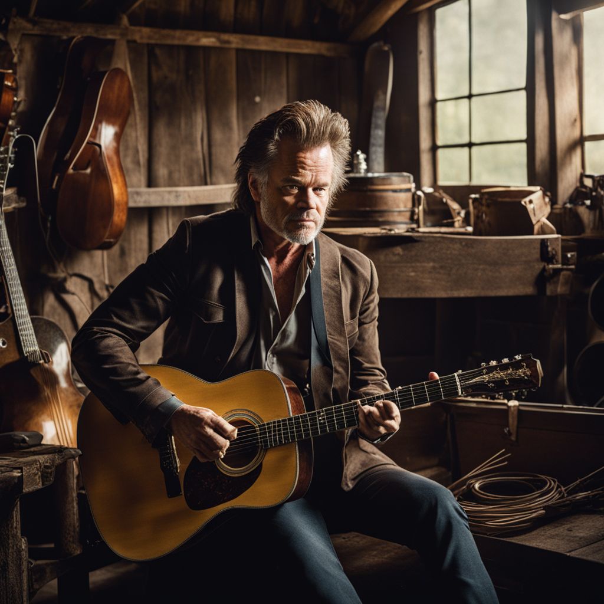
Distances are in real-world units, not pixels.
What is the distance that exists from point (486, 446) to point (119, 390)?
66.9 inches

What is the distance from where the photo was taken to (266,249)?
9.11 feet

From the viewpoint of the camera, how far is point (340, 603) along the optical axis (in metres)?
2.08

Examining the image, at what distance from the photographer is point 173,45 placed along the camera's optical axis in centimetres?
507

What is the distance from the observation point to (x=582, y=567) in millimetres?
2510

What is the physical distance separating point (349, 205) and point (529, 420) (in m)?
1.39

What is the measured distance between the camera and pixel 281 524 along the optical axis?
2.29 meters

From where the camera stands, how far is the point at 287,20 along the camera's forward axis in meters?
5.42

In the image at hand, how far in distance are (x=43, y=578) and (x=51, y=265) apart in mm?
2552

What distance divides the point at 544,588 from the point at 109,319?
1.66 meters

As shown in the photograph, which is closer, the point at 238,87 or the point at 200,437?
the point at 200,437

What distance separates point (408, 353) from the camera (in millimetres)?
4762

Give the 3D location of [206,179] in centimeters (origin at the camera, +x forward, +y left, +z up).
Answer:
(526, 62, 80)

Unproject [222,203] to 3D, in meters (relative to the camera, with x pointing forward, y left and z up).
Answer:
(5.30, 0.52, 0.65)

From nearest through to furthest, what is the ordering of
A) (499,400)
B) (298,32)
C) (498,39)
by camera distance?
(499,400)
(498,39)
(298,32)

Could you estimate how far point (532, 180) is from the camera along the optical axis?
14.0 ft

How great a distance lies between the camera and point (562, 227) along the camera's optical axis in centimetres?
411

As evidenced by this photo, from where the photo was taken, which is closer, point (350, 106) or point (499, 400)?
point (499, 400)

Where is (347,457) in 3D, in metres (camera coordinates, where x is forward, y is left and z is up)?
(2.58, -0.15, -0.50)

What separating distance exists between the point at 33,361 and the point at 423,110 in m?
2.93

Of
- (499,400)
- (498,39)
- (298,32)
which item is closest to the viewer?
(499,400)

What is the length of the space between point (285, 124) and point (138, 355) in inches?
110

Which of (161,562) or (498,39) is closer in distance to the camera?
(161,562)
